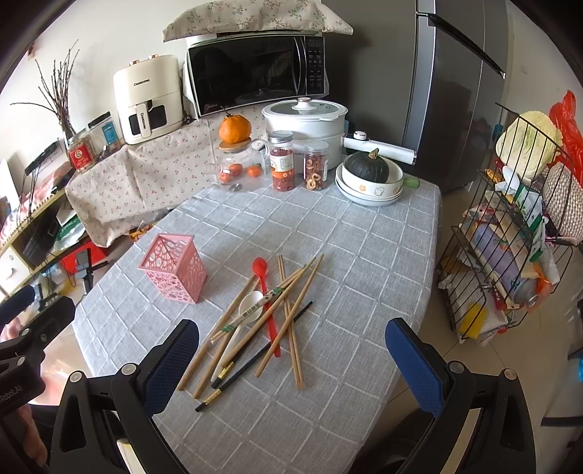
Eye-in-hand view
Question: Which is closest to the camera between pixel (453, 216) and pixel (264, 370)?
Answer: pixel (264, 370)

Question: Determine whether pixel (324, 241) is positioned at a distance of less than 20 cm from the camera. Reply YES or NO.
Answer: NO

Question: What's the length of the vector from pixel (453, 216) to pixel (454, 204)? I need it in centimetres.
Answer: 11.7

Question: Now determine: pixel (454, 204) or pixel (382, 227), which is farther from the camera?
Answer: pixel (454, 204)

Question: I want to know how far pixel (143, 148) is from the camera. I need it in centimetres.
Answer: 55.0

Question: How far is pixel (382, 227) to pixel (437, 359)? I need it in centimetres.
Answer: 42.5

